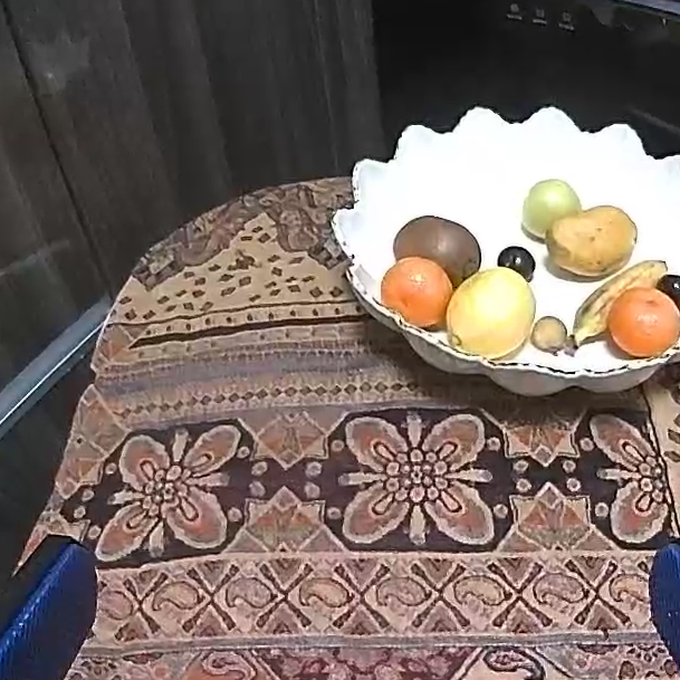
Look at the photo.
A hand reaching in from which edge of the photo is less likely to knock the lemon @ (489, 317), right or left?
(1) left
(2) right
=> 1
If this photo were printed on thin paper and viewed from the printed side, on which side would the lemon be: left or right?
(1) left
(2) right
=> 2
